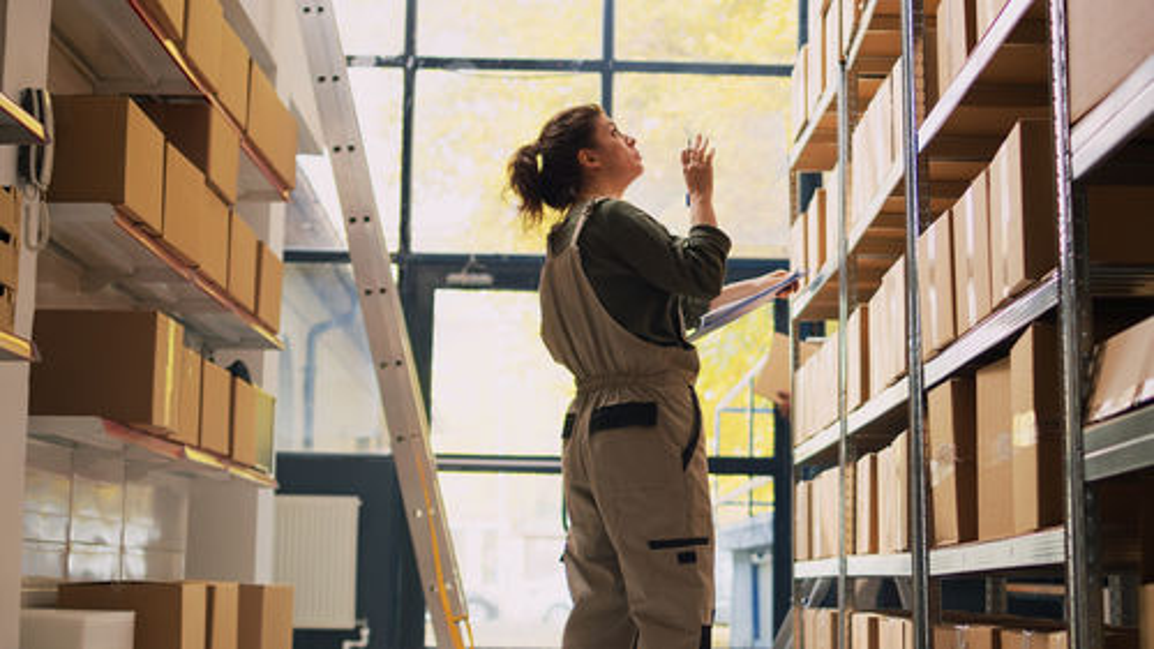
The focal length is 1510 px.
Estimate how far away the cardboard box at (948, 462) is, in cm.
261.3
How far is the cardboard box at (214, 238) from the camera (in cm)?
362.5
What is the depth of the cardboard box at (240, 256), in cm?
392.1
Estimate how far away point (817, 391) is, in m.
4.340
